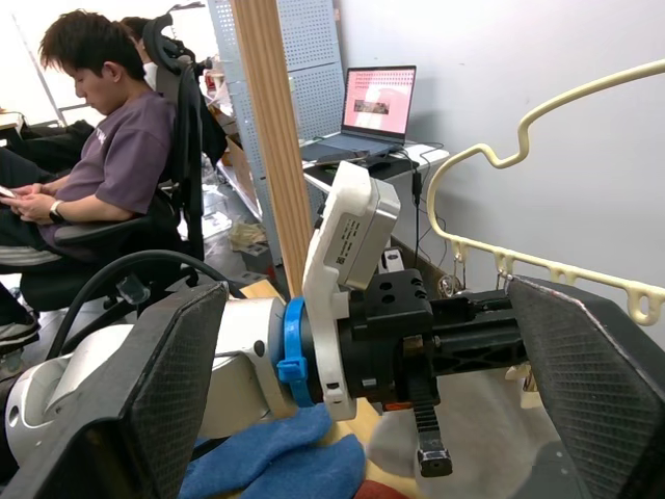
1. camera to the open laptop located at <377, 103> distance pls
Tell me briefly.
About 1.40 m from the camera.
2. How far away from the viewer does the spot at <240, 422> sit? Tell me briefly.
0.18 m or so.
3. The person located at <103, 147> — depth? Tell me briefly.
1.08 m or so.
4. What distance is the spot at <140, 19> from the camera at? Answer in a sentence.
It's about 1.26 m away.
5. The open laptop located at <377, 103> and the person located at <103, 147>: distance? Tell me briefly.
0.86 m or so.
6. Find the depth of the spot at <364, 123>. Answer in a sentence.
I'd estimate 1.46 m.
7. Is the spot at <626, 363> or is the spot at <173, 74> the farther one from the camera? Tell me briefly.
The spot at <173, 74>, I'd say.
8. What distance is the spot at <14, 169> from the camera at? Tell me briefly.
1.26 m from the camera.
